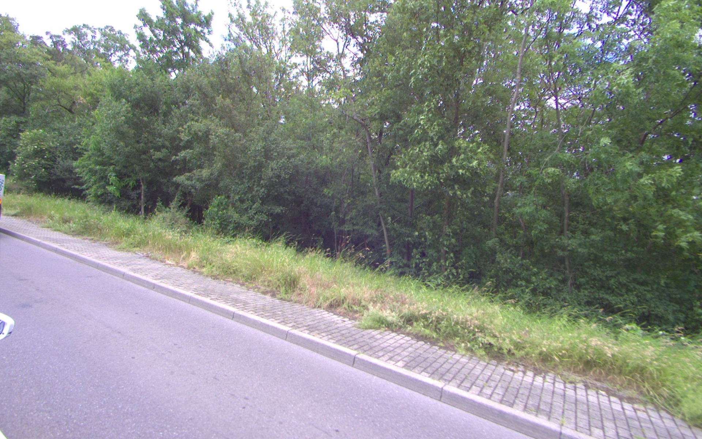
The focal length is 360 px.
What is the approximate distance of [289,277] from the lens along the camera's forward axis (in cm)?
657

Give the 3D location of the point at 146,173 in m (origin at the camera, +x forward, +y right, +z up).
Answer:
(17.77, -10.14, 2.66)

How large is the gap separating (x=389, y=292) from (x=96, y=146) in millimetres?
19249

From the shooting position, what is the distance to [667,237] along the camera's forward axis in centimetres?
748

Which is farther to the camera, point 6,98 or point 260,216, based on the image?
point 6,98

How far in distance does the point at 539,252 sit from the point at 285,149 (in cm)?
935

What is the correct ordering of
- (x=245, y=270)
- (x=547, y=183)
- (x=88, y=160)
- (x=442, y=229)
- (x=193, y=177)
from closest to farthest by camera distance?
1. (x=245, y=270)
2. (x=547, y=183)
3. (x=442, y=229)
4. (x=193, y=177)
5. (x=88, y=160)

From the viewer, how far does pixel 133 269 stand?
6.98m

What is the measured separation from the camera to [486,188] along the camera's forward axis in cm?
914

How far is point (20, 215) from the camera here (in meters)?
13.5

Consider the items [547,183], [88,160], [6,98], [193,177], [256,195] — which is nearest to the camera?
[547,183]

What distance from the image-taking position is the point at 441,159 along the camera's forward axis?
10.9 meters

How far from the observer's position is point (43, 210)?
1268 centimetres

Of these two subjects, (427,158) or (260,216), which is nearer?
(427,158)

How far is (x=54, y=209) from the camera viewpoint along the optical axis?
12611mm

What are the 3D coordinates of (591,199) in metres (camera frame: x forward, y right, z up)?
(9.00, 5.96, 0.71)

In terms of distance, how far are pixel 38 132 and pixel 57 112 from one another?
16.0 feet

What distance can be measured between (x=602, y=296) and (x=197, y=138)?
1422 centimetres

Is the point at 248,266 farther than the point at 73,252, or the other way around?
the point at 73,252

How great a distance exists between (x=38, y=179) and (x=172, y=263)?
796 inches

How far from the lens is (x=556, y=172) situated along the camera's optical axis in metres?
8.18

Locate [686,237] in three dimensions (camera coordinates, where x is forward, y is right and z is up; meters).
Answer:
(7.05, 6.53, -0.15)

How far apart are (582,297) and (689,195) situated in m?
3.15
